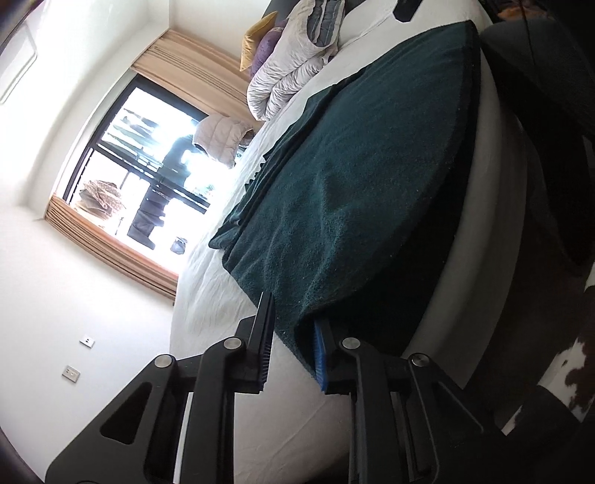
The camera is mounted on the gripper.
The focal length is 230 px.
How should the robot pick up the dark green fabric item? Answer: Pinch it gently by an edge and lift slowly so it doesn't drag or bunch up.
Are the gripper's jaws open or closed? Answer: The jaws are open, with a gap between the two fingers.
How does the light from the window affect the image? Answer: The window area is bright and overexposed.
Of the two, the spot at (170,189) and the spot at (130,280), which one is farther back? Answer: the spot at (170,189)
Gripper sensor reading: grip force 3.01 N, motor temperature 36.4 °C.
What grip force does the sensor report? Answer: 3.01 N
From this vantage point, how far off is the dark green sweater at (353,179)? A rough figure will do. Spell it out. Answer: eight inches
